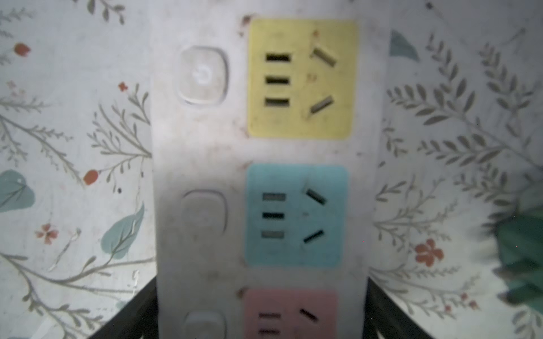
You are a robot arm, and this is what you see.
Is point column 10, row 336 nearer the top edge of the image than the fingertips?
no
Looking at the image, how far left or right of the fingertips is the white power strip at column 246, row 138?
left: 0.4 centimetres
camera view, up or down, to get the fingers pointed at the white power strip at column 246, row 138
up
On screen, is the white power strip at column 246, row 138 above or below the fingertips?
above
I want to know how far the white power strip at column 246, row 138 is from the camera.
5.9 centimetres
